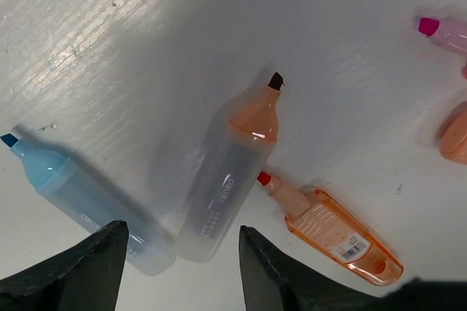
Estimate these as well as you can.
(1) What gripper opening do I need for the flat orange highlighter near (333, 234) in cm?
Solution: Probably around 2.7 cm.
(2) What is the distance between the camera and the light blue highlighter near (86, 200) in cm?
Solution: Around 16.4 cm.
(3) I want to know how far the light blue highlighter near (86, 200) is from the orange-capped grey highlighter near (233, 168). [cm]
Solution: Best guess: 7.2 cm.
(4) What's the camera's distance to the flat orange highlighter near (333, 234) in cm?
Solution: Maybe 17.5 cm.
